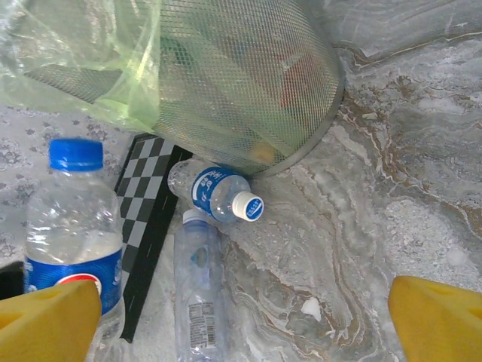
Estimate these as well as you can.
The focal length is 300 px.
how far sideways is the white-capped bottle seen at x=215, y=188 from the tool tip
[mm]
left: 31 mm

how much to nudge the hand left or right for the black-and-white checkerboard seen at x=146, y=199
[mm]
left: 160 mm

How far forward along the approach axis does the black-and-white checkerboard seen at x=146, y=199 sit relative to the gripper's fingertips in mm?
approximately 364 mm

After a 97 mm push forward along its pointing axis, is the end effector still shy of the white-capped bottle seen at x=215, y=188?
yes

